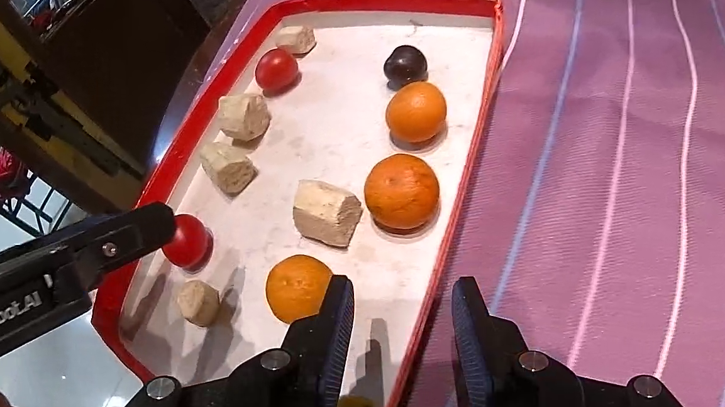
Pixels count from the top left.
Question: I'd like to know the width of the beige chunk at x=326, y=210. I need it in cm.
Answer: It's about 3.3 centimetres across.

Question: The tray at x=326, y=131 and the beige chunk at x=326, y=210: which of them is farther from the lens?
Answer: The tray is farther.

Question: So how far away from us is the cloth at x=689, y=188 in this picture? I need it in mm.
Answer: The camera is 165 millimetres from the cloth at x=689, y=188.

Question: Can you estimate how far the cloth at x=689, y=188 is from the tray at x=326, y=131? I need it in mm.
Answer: That's roughly 219 millimetres.

